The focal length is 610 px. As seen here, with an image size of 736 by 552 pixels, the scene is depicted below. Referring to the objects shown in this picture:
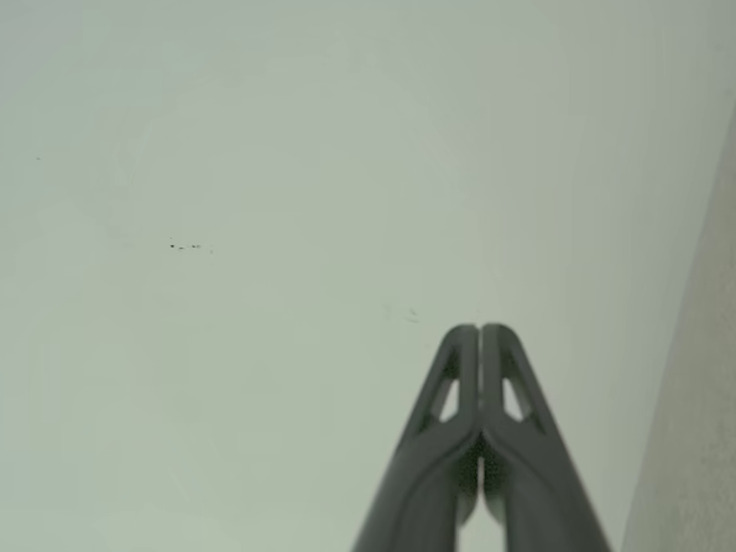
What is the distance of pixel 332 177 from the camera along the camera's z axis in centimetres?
62.4

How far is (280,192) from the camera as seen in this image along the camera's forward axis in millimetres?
640

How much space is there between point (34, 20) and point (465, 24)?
1.258 ft

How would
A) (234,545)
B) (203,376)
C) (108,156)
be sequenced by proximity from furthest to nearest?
(234,545) → (203,376) → (108,156)

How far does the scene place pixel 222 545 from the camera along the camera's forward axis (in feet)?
2.90

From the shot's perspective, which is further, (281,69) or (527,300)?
(527,300)

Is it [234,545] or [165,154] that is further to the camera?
[234,545]

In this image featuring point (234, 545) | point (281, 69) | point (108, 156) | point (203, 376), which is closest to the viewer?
point (281, 69)

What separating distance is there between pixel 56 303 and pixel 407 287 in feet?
1.26

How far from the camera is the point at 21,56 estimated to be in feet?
2.02

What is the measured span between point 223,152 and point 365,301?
205mm

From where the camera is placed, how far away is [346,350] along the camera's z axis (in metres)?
0.69

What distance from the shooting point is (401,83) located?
0.56 meters

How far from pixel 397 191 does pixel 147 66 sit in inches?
9.92

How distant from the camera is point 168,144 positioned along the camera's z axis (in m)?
0.64

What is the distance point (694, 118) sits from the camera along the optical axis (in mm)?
525

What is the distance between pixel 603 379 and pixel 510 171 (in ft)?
0.84

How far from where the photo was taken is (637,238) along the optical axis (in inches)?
23.34

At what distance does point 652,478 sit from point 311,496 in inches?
19.59

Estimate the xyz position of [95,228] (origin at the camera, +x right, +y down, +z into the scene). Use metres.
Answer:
(-0.273, -0.048, 0.674)

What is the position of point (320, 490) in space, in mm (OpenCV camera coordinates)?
(-61, 283, 805)

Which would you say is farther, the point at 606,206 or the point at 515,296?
the point at 515,296

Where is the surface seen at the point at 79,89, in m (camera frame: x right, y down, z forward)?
(-0.265, -0.173, 0.621)
